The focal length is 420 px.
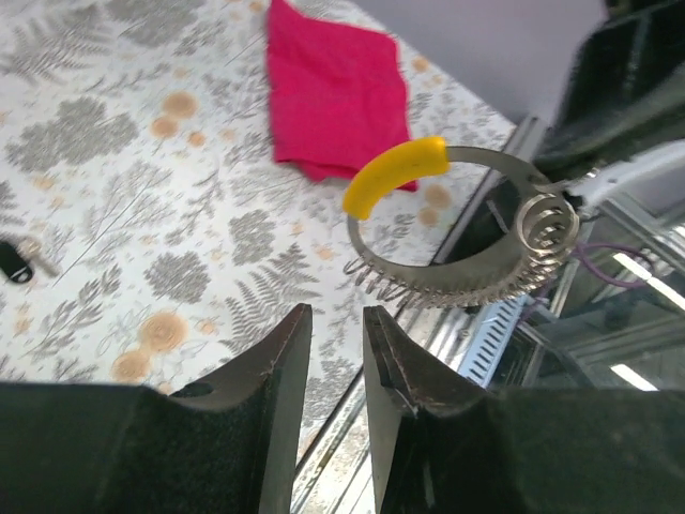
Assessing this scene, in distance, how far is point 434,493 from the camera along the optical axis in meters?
0.055

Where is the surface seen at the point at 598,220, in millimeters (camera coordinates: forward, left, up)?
(677, -417, 70)

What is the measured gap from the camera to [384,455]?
0.085 meters

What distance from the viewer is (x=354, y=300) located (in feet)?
1.565

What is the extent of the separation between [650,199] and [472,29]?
41.9 centimetres

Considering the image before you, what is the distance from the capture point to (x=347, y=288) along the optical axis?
0.480m

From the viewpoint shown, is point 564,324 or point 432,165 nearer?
point 432,165

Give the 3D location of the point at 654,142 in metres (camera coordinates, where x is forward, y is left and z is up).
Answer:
(0.144, -0.109, 0.042)

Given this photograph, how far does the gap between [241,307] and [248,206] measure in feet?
0.406

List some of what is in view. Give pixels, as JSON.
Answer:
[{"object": "keyring", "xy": [450, 287]}]

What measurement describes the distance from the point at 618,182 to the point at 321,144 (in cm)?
33.1

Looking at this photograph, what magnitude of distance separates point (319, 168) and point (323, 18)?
0.312 meters

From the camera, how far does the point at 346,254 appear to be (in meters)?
0.498

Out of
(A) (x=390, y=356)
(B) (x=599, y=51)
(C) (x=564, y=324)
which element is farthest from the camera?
(C) (x=564, y=324)

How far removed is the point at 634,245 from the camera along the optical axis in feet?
2.212

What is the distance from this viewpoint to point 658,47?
157 mm

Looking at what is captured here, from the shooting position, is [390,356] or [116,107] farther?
[116,107]

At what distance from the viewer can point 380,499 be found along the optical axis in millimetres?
94
